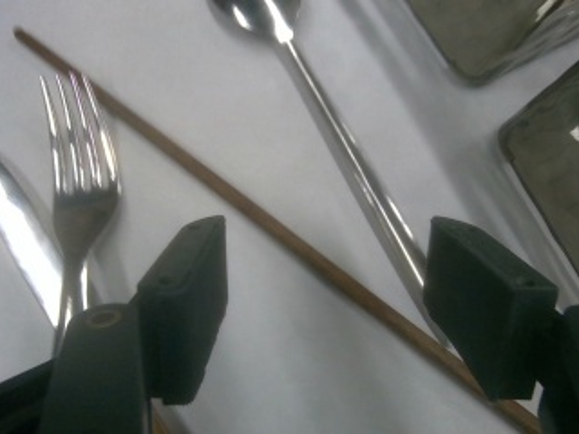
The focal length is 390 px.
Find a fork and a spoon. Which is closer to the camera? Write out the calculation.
Fork: at (87, 185), depth ≈ 14.5 cm
Spoon: at (257, 22), depth ≈ 16.5 cm
Compare the depths: 14.5 < 16.5
Closer to the camera: fork
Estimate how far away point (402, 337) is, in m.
0.14
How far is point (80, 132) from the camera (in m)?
0.15
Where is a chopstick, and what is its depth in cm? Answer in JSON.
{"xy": [312, 257], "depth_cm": 14.1}
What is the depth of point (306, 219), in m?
0.15
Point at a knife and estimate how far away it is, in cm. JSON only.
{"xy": [33, 250], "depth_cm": 13.9}
